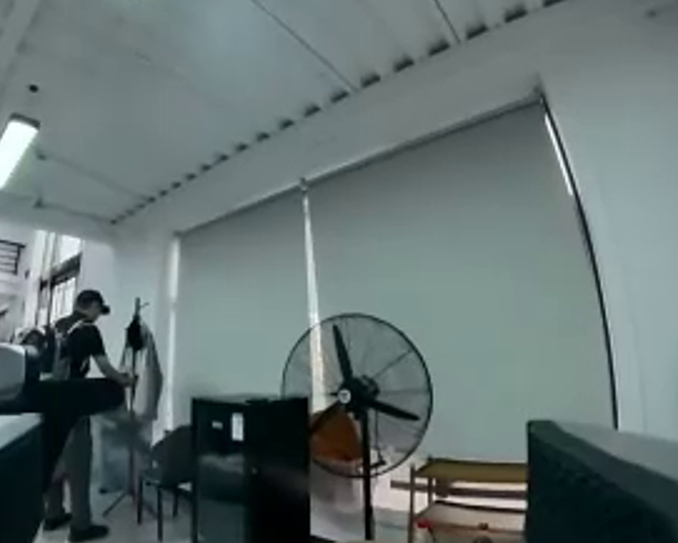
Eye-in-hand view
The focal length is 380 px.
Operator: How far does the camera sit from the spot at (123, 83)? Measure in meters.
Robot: 1.95
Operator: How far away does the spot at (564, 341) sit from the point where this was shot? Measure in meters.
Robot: 1.79
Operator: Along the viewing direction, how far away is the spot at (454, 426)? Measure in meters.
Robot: 2.01
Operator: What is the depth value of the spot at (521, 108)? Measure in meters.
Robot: 2.02
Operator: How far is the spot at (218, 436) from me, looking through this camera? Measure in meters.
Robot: 1.47
